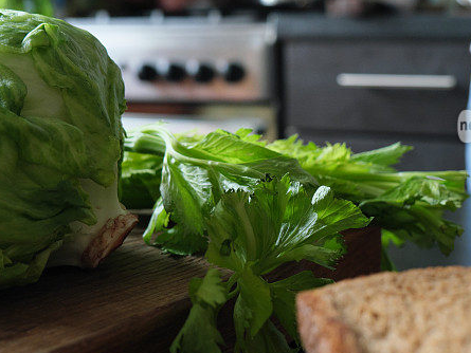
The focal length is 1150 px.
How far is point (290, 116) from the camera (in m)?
2.296
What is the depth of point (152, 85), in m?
2.424
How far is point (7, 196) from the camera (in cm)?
94.9
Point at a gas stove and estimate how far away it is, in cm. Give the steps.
Position in the image: (191, 58)
Edges: (70, 20), (271, 67)
Size in the image = sqrt((271 - 70)^2 + (67 - 20)^2) = 206 px
Physical size ≈ 42.2 cm
Distance from the camera = focal length * physical size / size in the image = 1150 * 42.2 / 206 = 235.6 cm
